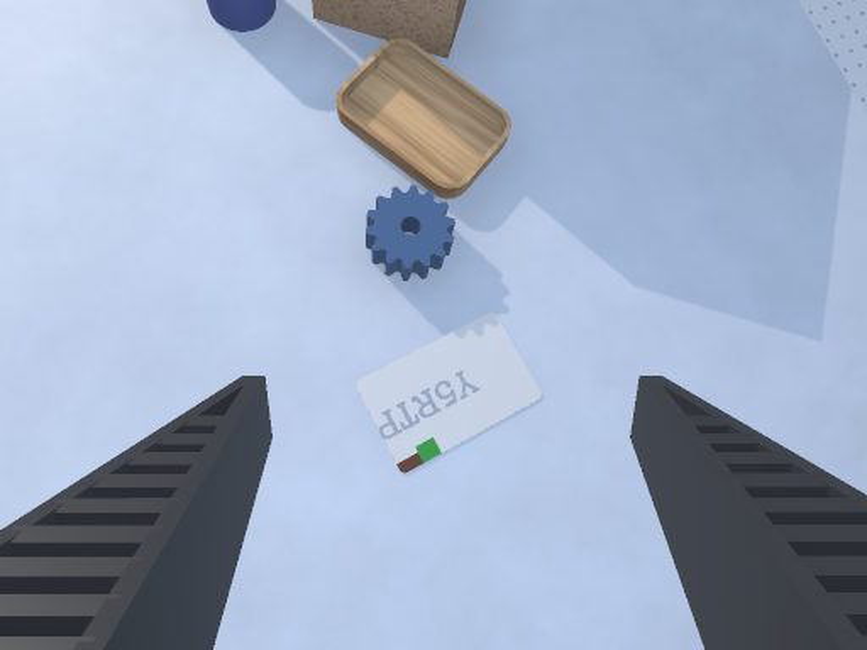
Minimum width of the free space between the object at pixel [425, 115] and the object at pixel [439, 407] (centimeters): 7
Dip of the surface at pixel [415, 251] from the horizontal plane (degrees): 1
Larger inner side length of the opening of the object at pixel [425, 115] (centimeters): 9
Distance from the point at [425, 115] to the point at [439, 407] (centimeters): 17
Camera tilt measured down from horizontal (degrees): 74
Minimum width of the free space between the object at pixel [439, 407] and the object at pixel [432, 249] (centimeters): 3
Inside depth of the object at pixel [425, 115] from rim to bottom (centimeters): 1
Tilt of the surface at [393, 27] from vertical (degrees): 0
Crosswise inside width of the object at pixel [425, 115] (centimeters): 6
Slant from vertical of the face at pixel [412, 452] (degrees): 90
